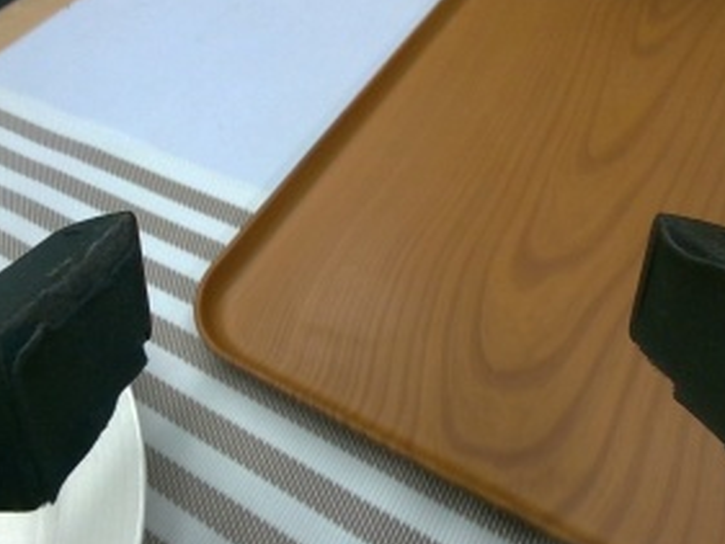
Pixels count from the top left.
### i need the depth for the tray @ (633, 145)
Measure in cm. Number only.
27.9

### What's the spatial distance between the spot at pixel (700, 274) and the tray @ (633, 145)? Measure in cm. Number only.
22.4

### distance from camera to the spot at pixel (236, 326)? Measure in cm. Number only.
23.4

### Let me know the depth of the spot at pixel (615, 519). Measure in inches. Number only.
7.2

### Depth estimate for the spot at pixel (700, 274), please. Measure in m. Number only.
0.082

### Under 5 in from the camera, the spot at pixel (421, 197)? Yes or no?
No.

